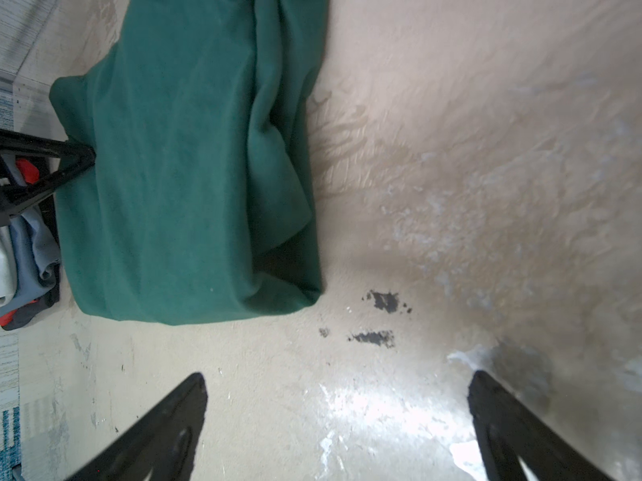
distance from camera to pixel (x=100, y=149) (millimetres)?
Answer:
243
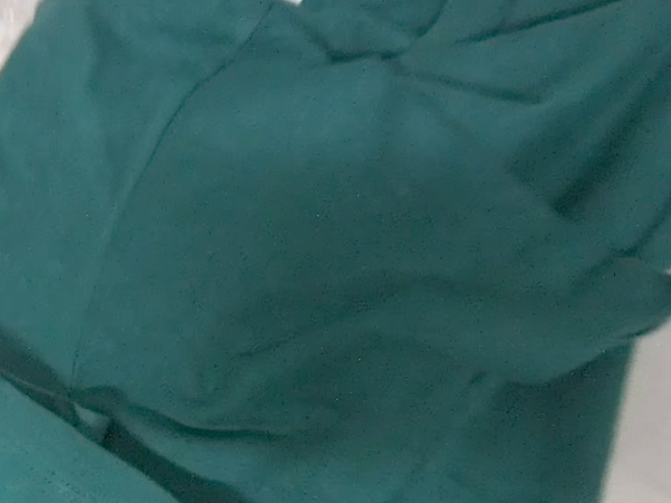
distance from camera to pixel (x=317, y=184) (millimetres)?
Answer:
257
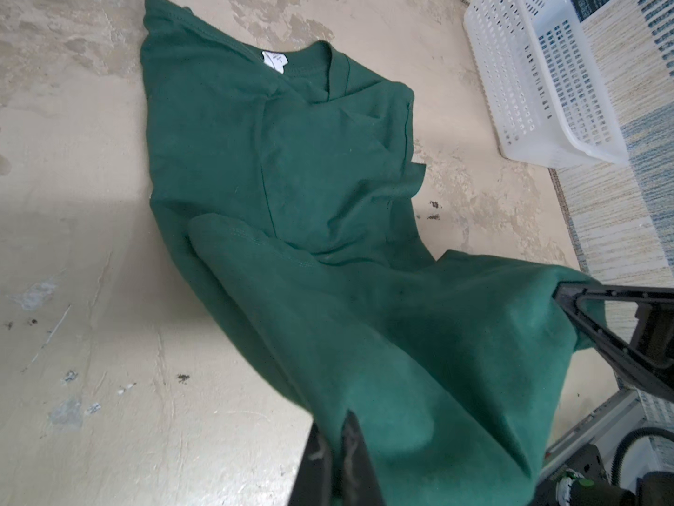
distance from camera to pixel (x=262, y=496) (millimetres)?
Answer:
228
